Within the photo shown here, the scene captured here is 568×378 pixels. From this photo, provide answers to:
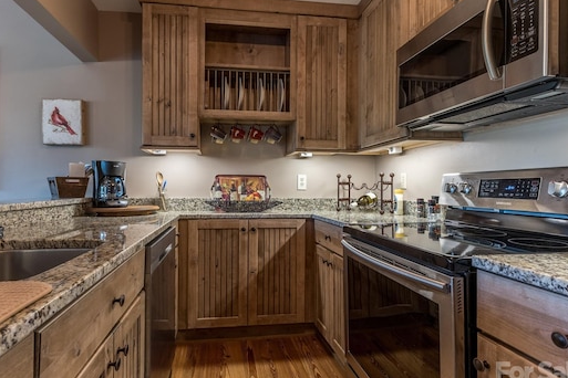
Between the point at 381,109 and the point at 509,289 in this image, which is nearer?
the point at 509,289

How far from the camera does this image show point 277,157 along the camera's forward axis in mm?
2703

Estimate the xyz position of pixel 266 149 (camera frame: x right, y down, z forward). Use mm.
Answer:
(-162, -336, 2681)

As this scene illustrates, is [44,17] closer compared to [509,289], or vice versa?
[509,289]

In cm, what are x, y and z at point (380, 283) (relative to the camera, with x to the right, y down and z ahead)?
(39, 39, 134)

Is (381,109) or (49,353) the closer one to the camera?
(49,353)

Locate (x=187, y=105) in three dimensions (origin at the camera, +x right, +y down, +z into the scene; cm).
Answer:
(-70, -61, 223)

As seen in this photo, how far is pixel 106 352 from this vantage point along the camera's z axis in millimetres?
807

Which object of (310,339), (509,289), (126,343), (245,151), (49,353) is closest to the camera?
(49,353)

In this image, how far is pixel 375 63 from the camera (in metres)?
2.19

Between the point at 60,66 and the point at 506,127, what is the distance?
9.71ft

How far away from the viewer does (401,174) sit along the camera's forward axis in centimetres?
245

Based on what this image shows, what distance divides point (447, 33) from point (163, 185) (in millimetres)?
2059

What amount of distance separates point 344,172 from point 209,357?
5.84 ft

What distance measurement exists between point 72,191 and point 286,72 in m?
1.80

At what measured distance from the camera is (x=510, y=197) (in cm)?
144

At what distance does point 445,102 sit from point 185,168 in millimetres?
1880

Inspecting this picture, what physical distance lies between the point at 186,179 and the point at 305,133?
1028mm

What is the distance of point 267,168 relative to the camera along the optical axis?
2.68 meters

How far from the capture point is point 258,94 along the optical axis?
2525 mm

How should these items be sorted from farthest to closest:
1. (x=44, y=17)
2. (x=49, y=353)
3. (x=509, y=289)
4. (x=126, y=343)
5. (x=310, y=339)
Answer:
(x=310, y=339) → (x=44, y=17) → (x=126, y=343) → (x=509, y=289) → (x=49, y=353)

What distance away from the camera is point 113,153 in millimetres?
2415

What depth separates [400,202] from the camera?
7.62 ft
